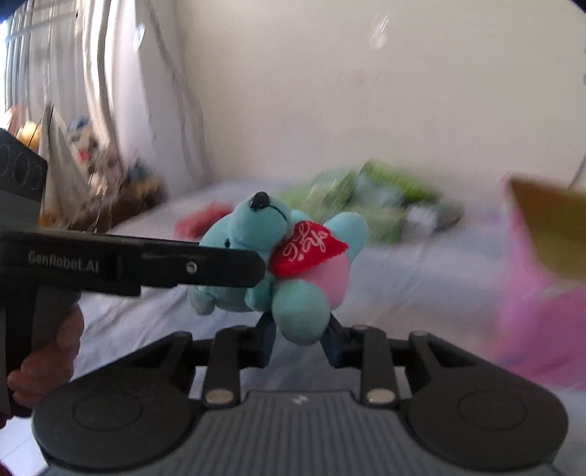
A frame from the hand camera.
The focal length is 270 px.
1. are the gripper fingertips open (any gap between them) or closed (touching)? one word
Open
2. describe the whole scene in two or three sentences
A teal plush toy with red and pink parts is right by the black gripper fingertips, above a pale table. A hand at the left edge is next to a black cylinder with white lettering. A pink box is at the right, and blurry green items sit further back in front of a light wall.
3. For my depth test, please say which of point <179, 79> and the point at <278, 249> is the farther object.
point <179, 79>
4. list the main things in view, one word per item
gripper, toy, hand, cylinder, box, table, wall
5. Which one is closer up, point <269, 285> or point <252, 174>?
point <269, 285>
